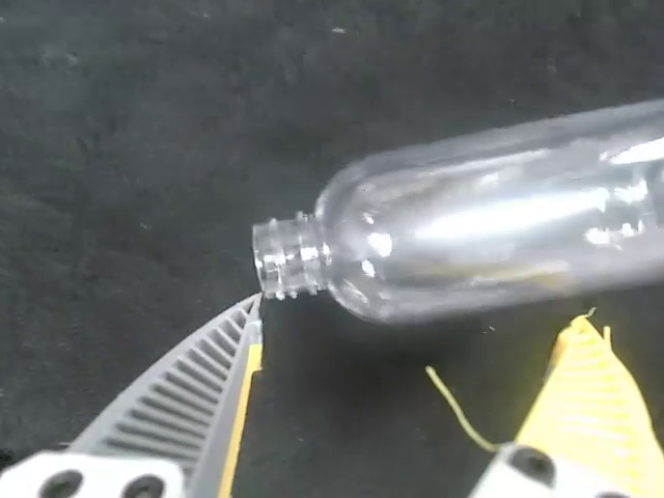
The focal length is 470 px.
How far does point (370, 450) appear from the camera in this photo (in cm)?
17.2

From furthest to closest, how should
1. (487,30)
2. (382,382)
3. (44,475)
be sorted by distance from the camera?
(382,382), (487,30), (44,475)

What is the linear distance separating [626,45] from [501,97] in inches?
1.33

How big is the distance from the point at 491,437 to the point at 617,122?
11.3 centimetres

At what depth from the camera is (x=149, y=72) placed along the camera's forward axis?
120 mm

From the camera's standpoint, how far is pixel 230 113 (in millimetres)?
125

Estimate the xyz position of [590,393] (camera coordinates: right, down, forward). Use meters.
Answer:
(0.056, 0.031, 0.098)

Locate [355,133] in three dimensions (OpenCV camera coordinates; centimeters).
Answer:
(0.9, -3.0, 12.8)

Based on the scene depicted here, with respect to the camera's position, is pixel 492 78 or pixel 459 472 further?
pixel 459 472

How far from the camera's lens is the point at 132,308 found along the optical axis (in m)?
0.147

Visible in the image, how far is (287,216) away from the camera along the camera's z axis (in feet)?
0.448

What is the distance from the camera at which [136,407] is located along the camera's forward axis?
0.089 meters

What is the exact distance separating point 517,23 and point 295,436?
0.146 meters

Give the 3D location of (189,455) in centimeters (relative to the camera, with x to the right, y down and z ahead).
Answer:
(-2.3, 3.7, 8.3)

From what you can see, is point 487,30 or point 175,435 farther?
point 487,30

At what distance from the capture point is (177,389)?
96mm

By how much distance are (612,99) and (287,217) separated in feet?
0.309

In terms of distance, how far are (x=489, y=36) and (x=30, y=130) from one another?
121 mm

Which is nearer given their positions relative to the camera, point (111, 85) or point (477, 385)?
point (111, 85)

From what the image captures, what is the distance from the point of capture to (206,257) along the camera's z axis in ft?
0.462

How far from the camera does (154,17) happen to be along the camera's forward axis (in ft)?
0.378

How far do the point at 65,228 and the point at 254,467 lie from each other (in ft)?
0.349

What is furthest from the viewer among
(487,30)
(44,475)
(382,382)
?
(382,382)
